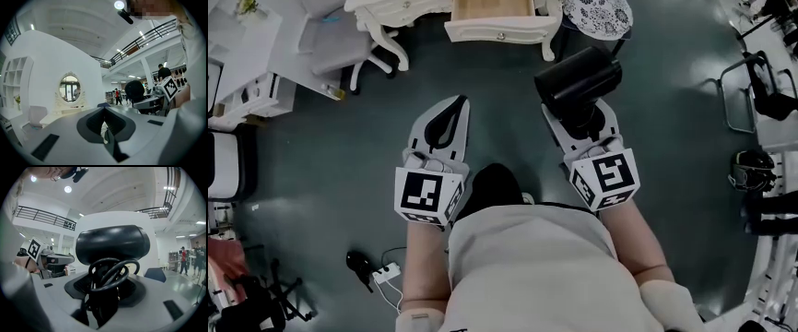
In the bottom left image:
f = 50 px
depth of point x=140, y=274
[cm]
67.4 centimeters
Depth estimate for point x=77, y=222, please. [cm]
302.5 centimeters
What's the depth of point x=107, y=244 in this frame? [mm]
87 millimeters
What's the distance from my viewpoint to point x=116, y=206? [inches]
136.9 inches
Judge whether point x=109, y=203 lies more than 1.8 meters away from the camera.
yes
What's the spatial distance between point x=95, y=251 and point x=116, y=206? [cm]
514.8 centimeters
